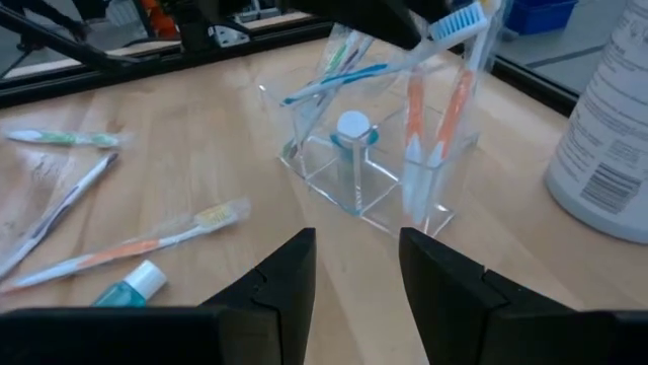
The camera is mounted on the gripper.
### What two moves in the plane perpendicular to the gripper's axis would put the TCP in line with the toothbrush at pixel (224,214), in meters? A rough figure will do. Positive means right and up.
(-0.09, -0.06)

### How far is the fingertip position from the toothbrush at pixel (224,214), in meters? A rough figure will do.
0.19

